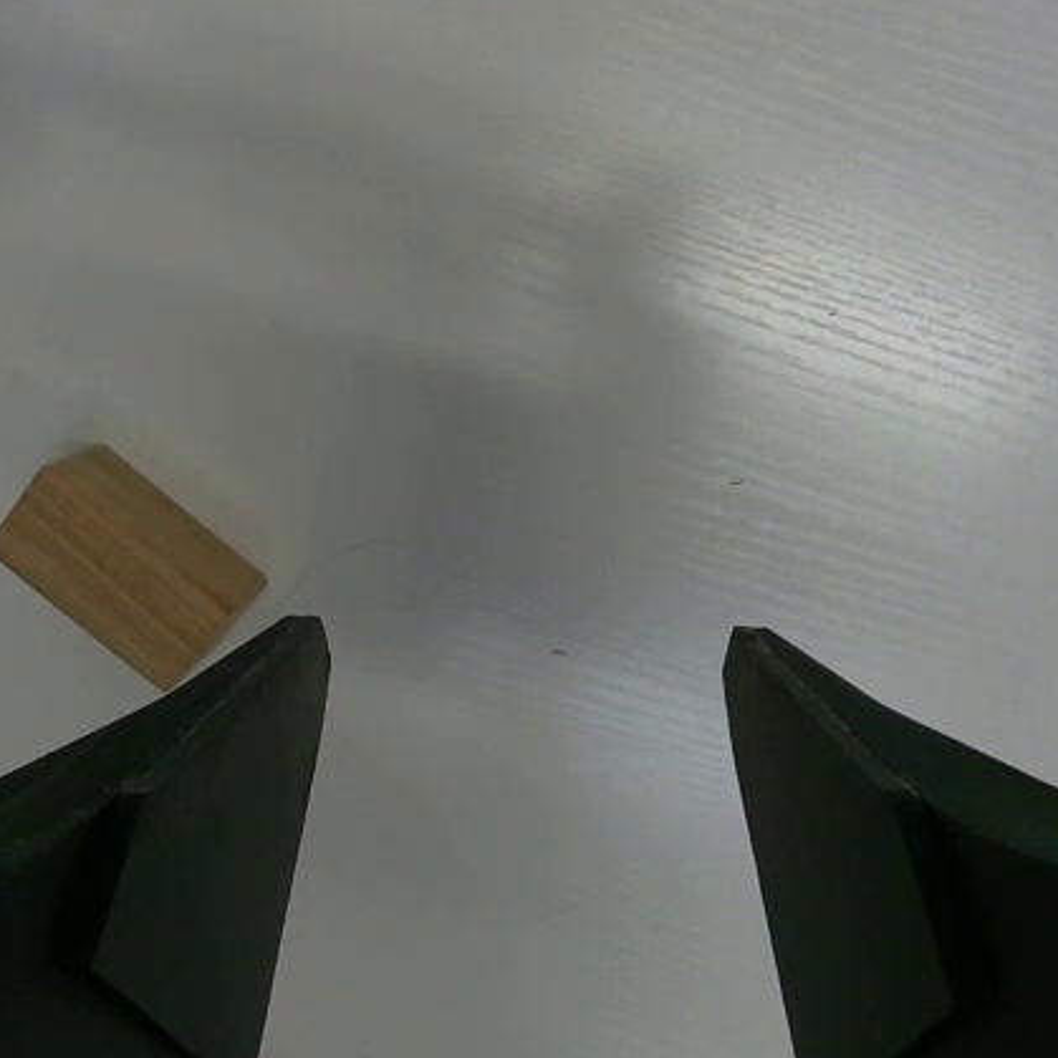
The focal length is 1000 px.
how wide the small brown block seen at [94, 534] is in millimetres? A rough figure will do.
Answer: About 38 millimetres.
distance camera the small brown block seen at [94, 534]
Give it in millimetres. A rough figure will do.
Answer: About 247 millimetres.
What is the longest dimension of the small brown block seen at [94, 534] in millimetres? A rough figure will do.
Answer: About 59 millimetres.
